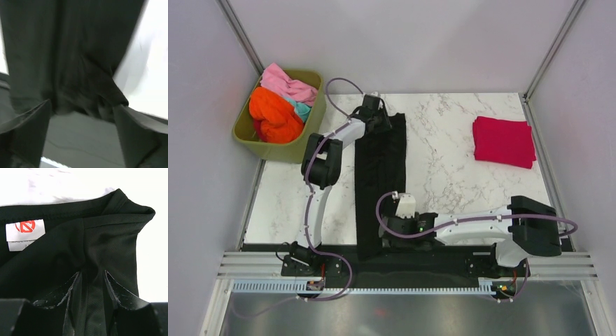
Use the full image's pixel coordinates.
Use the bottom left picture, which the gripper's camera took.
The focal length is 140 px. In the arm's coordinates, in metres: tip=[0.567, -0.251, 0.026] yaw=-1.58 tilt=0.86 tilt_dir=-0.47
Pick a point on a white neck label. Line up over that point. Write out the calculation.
White neck label: at (25, 234)
Going straight down, the gripper lands at: (88, 272)
Offset right in the picture ≈ -0.060 m
Offset up in the picture ≈ 0.041 m
Picture right, in the arm's axes = (cos(yaw), sin(yaw)) = (cos(-1.58), sin(-1.58)) = (-0.009, -1.000)
Picture up, in the arm's axes = (-sin(yaw), cos(yaw)) = (1.000, -0.009)
Move = offset right × picture right + offset up × picture up = -0.060 × (-0.009, -1.000) + 0.041 × (1.000, -0.009) = (0.042, 0.060) m
New position = tip + move = (0.567, -0.251) + (0.042, 0.060) = (0.609, -0.191) m
Length of the move = √(0.042² + 0.060²) = 0.073 m
Lined up to begin with (within 0.02 m)? 0.073 ≥ 0.02, so no
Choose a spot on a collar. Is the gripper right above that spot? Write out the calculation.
Collar: at (120, 219)
Going straight down, the gripper lands at: (88, 272)
Offset right in the picture ≈ 0.032 m
Offset up in the picture ≈ 0.056 m
Picture right, in the arm's axes = (cos(yaw), sin(yaw)) = (cos(-1.58), sin(-1.58)) = (-0.009, -1.000)
Picture up, in the arm's axes = (-sin(yaw), cos(yaw)) = (1.000, -0.009)
Move = offset right × picture right + offset up × picture up = 0.032 × (-0.009, -1.000) + 0.056 × (1.000, -0.009) = (0.056, -0.033) m
New position = tip + move = (0.567, -0.251) + (0.056, -0.033) = (0.623, -0.284) m
Length of the move = √(0.056² + (-0.033)²) = 0.065 m
Lined up (within 0.02 m)? 0.065 ≥ 0.02, so no
